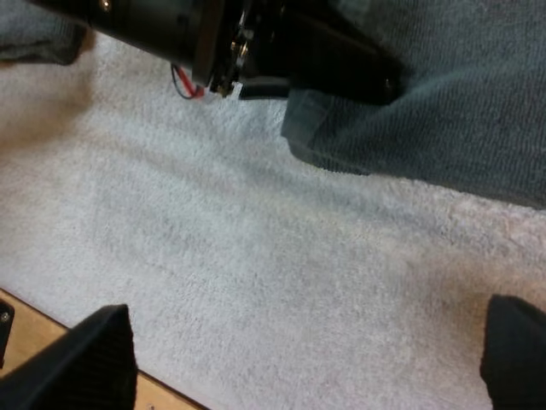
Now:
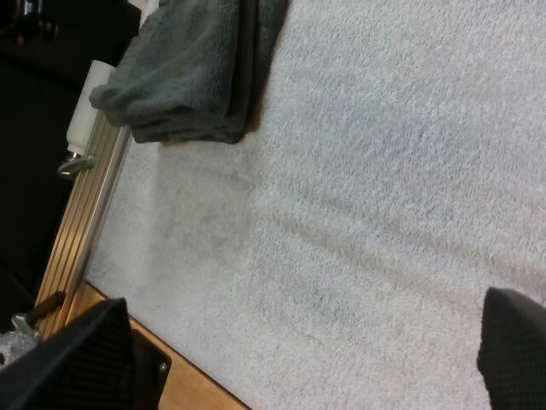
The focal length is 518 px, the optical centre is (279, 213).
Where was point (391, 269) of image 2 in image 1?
[239, 191]
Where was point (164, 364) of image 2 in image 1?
[6, 314]
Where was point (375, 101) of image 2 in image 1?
hidden
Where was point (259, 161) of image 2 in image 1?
[97, 83]
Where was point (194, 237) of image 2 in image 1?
[30, 173]
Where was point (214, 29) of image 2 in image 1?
out of view
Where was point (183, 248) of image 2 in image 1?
[18, 187]
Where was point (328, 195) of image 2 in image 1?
[173, 117]
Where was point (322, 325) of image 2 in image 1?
[174, 254]
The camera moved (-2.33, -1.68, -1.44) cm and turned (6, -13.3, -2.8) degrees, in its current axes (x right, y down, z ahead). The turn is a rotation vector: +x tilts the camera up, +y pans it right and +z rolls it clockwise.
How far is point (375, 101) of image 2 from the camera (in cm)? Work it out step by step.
Same point in image 1: hidden, so can't triangulate
Depth by eye: about 40.7 cm
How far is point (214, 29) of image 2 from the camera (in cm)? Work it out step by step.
Same point in image 1: out of view, so can't triangulate
Depth by eye: about 47.8 cm
